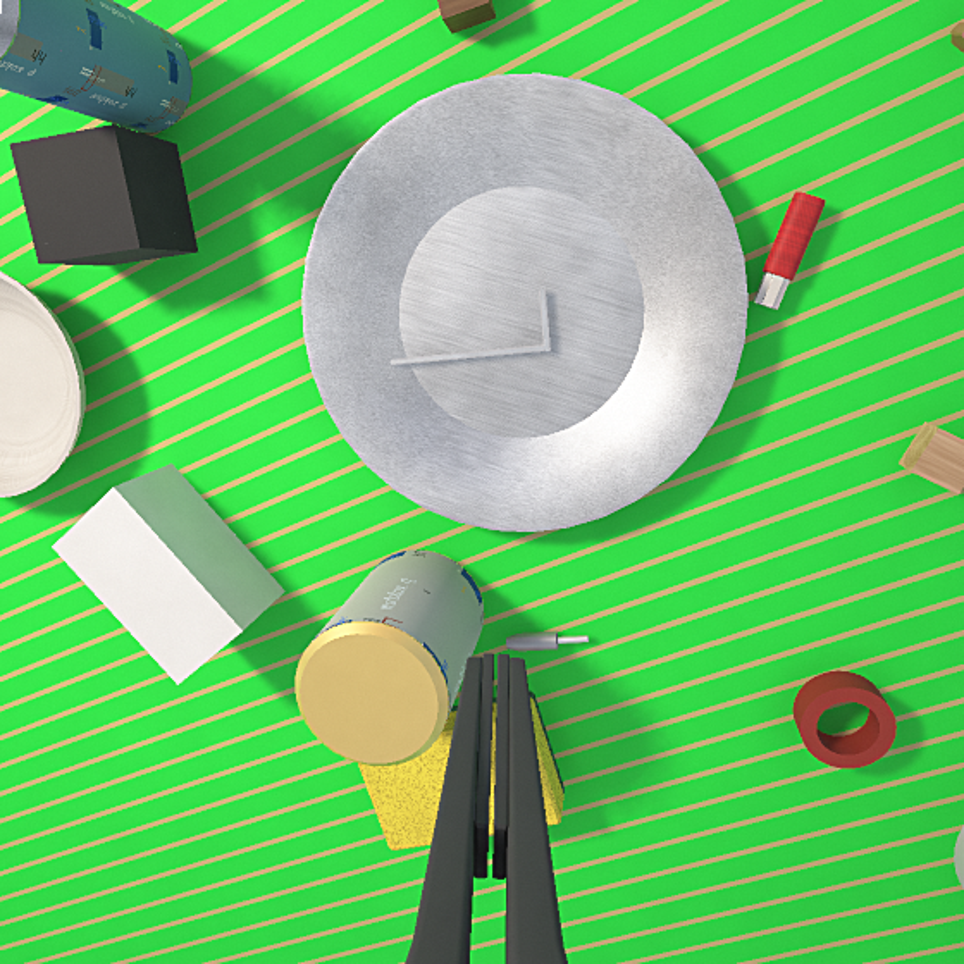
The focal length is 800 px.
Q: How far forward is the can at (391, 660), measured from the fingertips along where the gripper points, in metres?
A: Roughly 0.158 metres.
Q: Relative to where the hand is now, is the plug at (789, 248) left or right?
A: I'm going with right.
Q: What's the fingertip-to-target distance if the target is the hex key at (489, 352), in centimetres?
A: About 28.3 centimetres straight-line.
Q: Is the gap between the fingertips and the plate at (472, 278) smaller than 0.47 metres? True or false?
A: true
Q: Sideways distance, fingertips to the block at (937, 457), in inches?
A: Roughly 8.3 inches right for the block at (937, 457).
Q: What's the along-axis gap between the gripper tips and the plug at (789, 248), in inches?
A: 10.8 inches along the approach axis.
